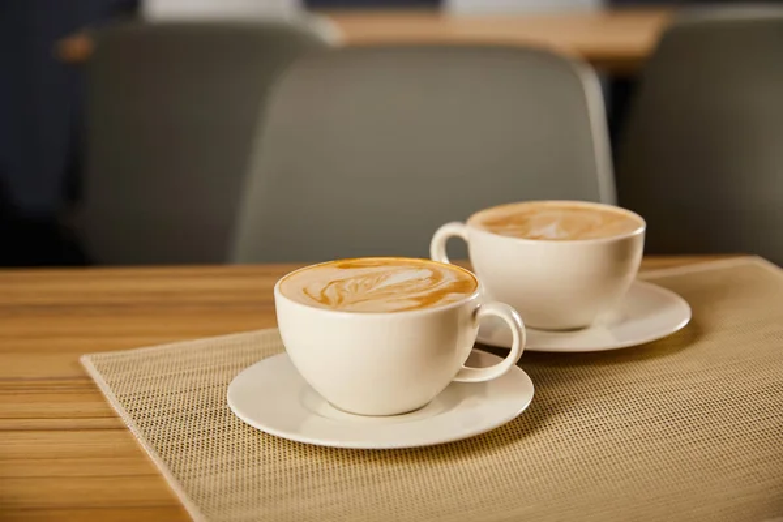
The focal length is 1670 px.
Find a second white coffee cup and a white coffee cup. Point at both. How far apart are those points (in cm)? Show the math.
Second white coffee cup: pixel (552, 264), depth ≈ 102.4 cm
White coffee cup: pixel (389, 350), depth ≈ 89.0 cm
Difference across the image ≈ 11.0 cm
Depth difference = 102.4 - 89.0 = 13.4 cm
Straight-line distance = sqrt(difference across the image^2 + depth difference^2) = sqrt(11.0^2 + 13.4^2) = 17.3 cm
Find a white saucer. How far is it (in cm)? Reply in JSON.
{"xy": [338, 428], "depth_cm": 89.5}
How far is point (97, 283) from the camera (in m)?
1.241
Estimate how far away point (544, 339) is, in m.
1.030
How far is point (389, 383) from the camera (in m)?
0.896
